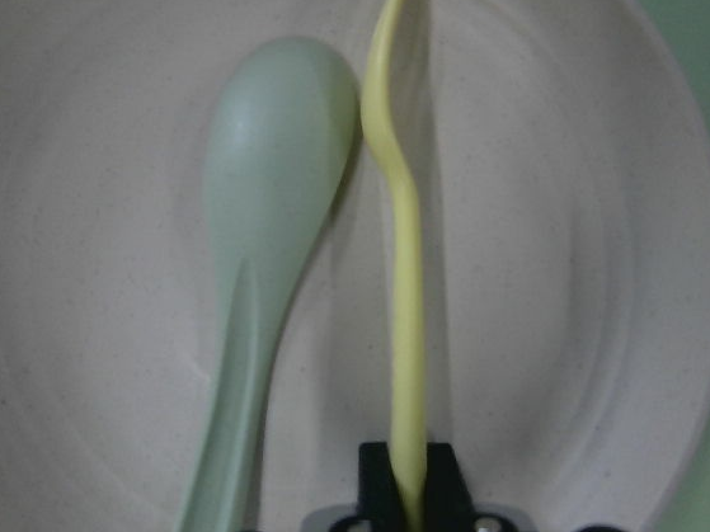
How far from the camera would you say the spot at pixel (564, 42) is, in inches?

5.6 inches

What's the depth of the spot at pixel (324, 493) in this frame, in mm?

158 millimetres

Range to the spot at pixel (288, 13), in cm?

15.1 centimetres

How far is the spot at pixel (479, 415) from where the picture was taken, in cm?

15.6 centimetres

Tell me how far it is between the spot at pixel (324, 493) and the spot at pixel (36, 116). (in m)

0.122 metres

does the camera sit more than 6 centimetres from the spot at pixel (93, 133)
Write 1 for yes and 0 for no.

1

